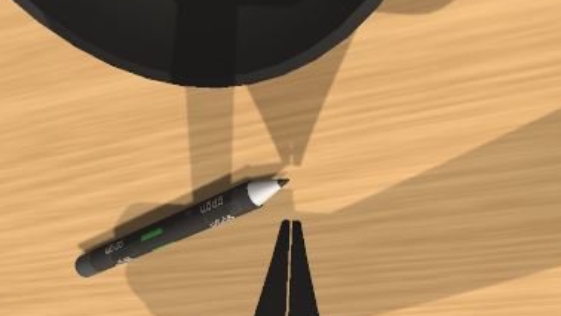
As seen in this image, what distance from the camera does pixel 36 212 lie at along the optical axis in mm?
180

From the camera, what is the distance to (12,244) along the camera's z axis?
198 mm

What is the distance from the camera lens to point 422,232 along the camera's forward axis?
166 mm

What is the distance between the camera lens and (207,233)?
0.179m

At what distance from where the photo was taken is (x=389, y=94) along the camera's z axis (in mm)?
124

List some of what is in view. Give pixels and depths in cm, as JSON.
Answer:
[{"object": "marker", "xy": [180, 226], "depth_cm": 16.0}]

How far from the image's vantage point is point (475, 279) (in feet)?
0.606

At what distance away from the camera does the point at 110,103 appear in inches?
5.39

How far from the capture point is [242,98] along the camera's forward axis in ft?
0.429
